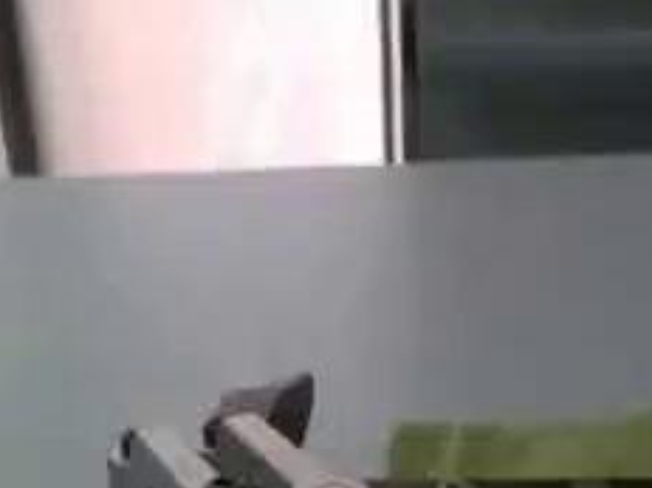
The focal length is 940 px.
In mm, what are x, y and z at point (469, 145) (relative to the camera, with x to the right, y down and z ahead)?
(240, -164, 1517)

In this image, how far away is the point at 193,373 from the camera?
0.42m

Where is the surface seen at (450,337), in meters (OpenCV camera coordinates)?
(0.058, 0.042, 0.425)

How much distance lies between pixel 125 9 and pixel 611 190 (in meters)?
1.32

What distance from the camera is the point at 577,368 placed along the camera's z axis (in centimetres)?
39.6

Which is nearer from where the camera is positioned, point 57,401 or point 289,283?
point 57,401

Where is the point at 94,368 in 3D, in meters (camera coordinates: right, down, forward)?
(-0.098, 0.052, 0.425)

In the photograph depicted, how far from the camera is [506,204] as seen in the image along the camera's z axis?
21.45 inches

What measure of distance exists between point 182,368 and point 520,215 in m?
0.22

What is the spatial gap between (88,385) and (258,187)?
20.5cm

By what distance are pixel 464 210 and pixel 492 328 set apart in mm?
126

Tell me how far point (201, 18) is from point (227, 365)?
1359mm

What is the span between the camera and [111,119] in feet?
5.88

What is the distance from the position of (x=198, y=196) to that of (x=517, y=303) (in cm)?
22.1

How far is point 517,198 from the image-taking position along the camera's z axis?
1.811 feet

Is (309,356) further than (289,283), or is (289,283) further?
(289,283)

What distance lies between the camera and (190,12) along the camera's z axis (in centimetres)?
168.4

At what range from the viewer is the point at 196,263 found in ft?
1.66

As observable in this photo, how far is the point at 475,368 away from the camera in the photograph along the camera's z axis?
1.325 ft

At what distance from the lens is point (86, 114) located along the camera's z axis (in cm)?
179.1
